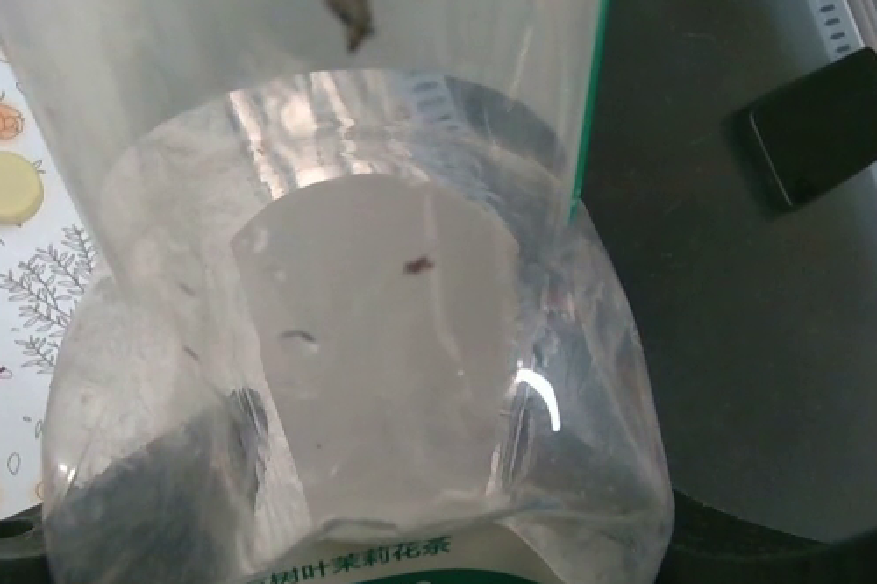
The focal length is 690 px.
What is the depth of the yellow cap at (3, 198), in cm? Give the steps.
Real size ≈ 3.3 cm
Edges: (3, 151), (3, 225)
Size in pixels = 225 - 151 = 74 px
Distance from the camera = focal length · real size / size in pixels = 690 · 3.3 / 74 = 30.8 cm
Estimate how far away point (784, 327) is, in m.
0.471
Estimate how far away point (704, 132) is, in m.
0.466
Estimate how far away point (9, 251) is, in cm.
29.8
